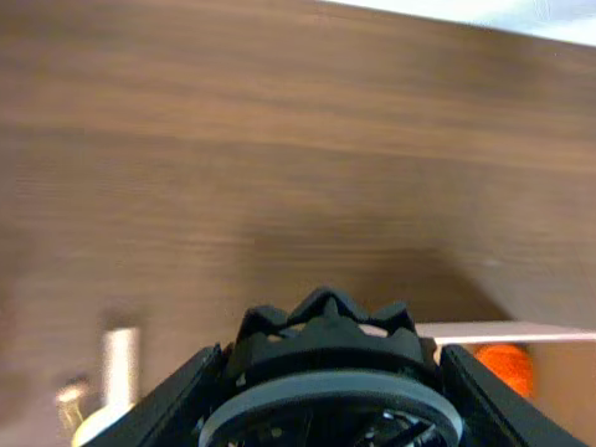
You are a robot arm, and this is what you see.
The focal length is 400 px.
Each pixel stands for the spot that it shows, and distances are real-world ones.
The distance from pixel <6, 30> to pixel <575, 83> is 0.535 m.
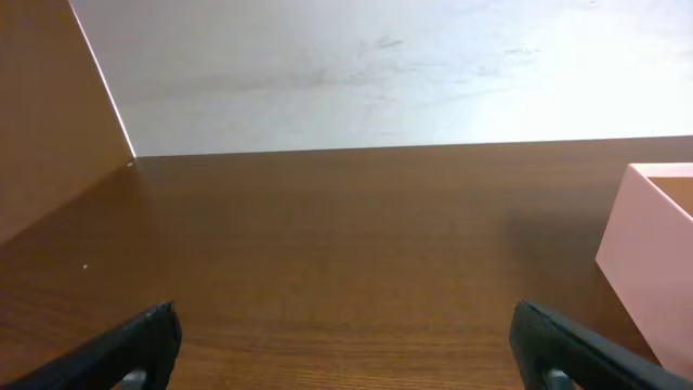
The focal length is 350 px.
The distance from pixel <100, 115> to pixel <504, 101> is 0.701 m.
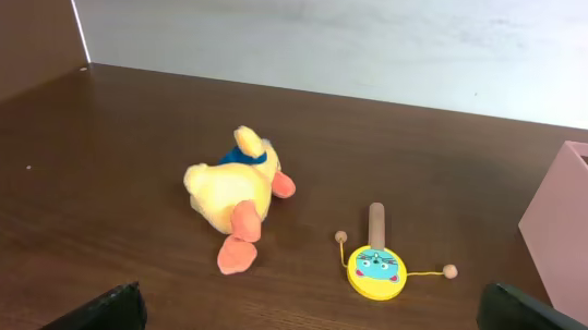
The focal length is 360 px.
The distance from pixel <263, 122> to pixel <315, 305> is 0.311 m.
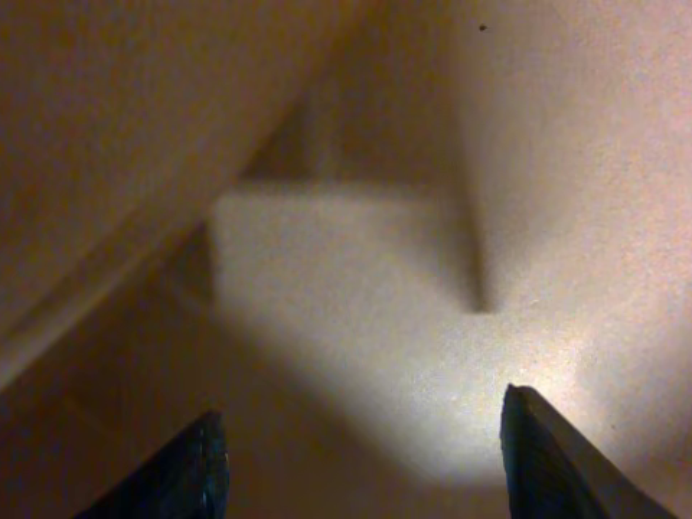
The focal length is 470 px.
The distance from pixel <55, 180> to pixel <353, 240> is 0.079 m.
